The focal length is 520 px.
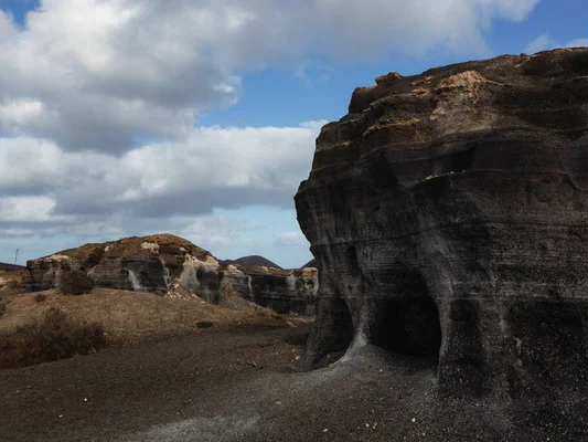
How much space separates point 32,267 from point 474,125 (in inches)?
1099

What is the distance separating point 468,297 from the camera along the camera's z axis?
871 cm

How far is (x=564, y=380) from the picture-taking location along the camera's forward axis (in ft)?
25.0

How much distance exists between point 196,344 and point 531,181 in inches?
549

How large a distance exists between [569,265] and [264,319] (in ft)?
66.5

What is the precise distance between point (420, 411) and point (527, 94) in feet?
18.8

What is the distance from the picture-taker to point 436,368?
31.0ft

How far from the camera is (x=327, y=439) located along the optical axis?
782 centimetres

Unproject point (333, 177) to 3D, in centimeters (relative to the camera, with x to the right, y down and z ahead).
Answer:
(95, -105, 1258)

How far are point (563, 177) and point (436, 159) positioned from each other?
218 cm

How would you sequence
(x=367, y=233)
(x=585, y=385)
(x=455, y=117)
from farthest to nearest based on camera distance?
1. (x=367, y=233)
2. (x=455, y=117)
3. (x=585, y=385)

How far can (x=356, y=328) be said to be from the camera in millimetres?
12077

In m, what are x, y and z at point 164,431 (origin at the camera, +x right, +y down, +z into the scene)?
(-2.14, 3.48, 8.67)

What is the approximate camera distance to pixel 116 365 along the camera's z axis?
51.5 feet

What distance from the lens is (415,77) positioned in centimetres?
1219

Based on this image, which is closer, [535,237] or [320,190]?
[535,237]

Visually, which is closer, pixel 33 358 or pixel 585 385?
pixel 585 385

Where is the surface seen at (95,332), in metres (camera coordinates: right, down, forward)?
(-7.60, 4.24, 20.07)

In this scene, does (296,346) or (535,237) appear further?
(296,346)

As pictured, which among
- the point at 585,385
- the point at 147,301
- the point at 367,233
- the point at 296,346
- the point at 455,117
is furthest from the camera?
the point at 147,301

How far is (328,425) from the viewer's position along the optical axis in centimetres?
822

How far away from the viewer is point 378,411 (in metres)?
8.48

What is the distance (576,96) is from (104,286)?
81.7ft
